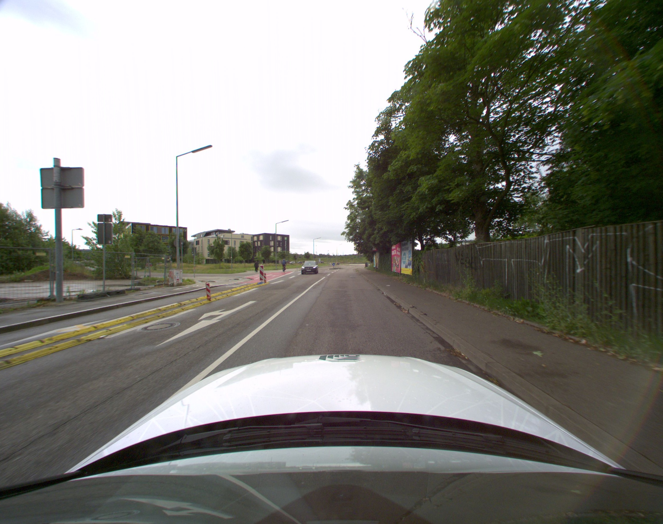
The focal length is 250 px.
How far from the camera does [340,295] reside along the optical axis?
34.9ft

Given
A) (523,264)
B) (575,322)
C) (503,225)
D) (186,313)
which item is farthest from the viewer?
(503,225)

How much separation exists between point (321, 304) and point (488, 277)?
223 inches

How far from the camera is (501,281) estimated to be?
749 centimetres

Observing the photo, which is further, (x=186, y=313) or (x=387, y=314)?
(x=186, y=313)

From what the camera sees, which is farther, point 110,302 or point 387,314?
point 110,302

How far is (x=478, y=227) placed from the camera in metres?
10.3

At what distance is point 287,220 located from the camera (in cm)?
4452

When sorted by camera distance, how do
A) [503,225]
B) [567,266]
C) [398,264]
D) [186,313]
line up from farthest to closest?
[398,264]
[503,225]
[186,313]
[567,266]

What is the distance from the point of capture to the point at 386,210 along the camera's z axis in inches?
619

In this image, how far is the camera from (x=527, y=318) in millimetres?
5476

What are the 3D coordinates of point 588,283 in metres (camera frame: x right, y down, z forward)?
(4.95, 0.45, 4.86)

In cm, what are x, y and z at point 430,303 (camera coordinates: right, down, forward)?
(304, 136, 803)

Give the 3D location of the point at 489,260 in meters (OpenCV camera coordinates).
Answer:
(5.00, 0.01, 8.11)

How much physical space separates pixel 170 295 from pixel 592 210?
14865mm

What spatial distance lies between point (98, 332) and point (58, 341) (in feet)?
1.96

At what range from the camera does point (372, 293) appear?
1147cm

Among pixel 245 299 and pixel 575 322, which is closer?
pixel 575 322

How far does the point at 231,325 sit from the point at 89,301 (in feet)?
26.2

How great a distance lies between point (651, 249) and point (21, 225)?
50009 millimetres

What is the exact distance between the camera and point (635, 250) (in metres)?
4.08

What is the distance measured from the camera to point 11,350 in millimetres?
4409

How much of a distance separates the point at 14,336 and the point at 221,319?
430 centimetres
